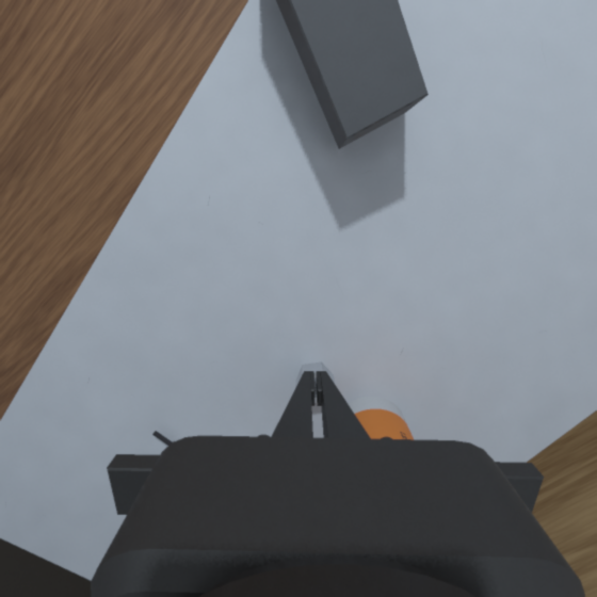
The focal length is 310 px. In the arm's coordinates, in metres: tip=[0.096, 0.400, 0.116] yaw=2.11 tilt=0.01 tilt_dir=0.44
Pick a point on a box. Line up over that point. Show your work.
Box: at (356, 62)
Where the gripper would land: (311, 318)
Offset right in the image ≈ 0.017 m
Offset up in the image ≈ 0.144 m
Image right, in the arm's axes = (cos(yaw), sin(yaw)) = (cos(2.11), sin(2.11)) = (-0.513, 0.858)
Image up, in the arm's axes = (-sin(yaw), cos(yaw)) = (-0.858, -0.513)
Move = offset right × image right + offset up × image up = 0.017 × (-0.513, 0.858) + 0.144 × (-0.858, -0.513) = (-0.132, -0.059) m
Goal = tip + move = (0.096, 0.400) + (-0.132, -0.059) = (-0.036, 0.341) m
Length of the move = √((-0.132)² + (-0.059)²) = 0.145 m
Lined up before moving (within 0.02 m)? 0.145 ≥ 0.02, so no
